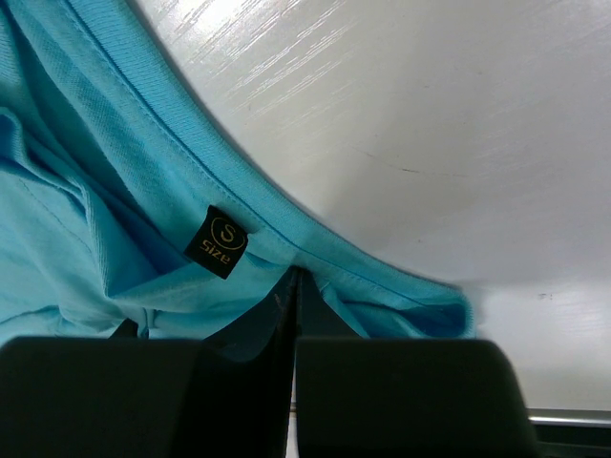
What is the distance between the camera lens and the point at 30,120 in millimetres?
109

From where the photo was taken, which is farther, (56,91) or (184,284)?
(184,284)

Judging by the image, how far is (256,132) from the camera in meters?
0.097

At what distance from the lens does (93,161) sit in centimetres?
12.0

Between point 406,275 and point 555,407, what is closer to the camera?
point 406,275

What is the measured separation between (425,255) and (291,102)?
66 millimetres

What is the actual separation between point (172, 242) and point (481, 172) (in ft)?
0.358

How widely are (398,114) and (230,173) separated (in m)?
0.051

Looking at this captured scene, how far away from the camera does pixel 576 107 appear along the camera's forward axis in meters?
0.074

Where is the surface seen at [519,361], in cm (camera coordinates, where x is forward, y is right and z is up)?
(16.7, 9.3, -6.1)

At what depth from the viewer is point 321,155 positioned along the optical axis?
99 millimetres

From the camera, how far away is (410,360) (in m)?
0.033

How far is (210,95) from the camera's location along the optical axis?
0.300 ft

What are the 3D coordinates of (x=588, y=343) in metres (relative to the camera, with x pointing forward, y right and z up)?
(0.142, 0.105, -0.045)

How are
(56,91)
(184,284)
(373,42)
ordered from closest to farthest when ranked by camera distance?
(373,42), (56,91), (184,284)

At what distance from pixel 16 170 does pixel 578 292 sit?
7.30 inches

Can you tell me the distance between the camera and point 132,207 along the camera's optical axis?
13.3cm
